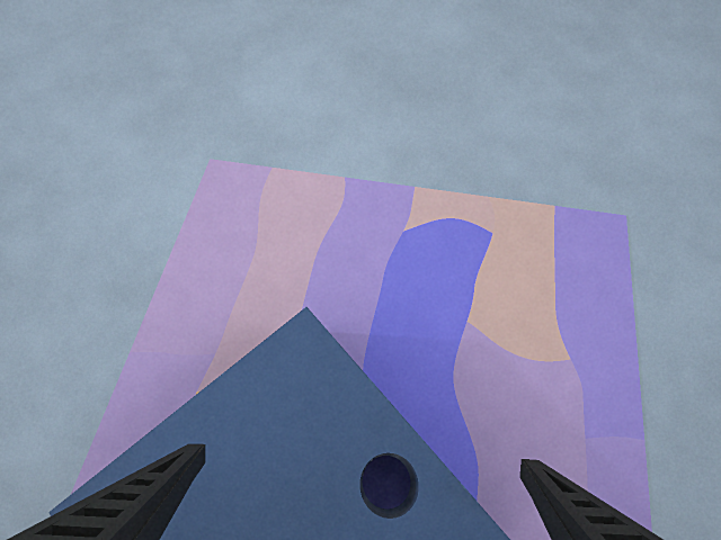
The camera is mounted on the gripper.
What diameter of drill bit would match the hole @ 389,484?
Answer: About 19 mm
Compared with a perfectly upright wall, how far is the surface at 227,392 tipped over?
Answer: About 90 degrees
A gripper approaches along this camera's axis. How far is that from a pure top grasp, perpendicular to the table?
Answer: About 25 degrees
